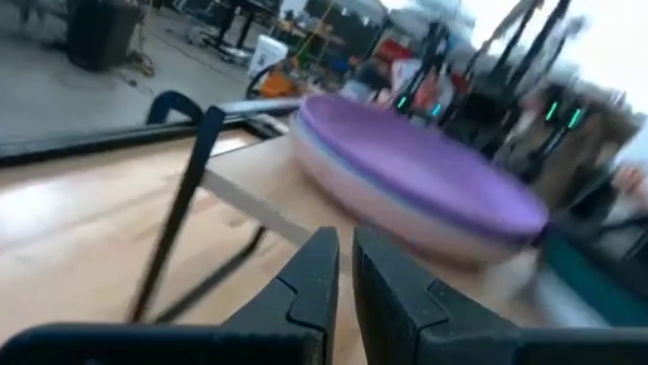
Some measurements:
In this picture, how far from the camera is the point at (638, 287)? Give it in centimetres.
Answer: 20.2 cm.
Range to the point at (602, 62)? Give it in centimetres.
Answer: 419.5 cm.
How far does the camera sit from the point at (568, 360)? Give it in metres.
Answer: 0.036 m.
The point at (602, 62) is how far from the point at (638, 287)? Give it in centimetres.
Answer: 498.5 cm.
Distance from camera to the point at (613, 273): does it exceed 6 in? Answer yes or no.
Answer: Yes.
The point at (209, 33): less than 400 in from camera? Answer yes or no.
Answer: Yes.
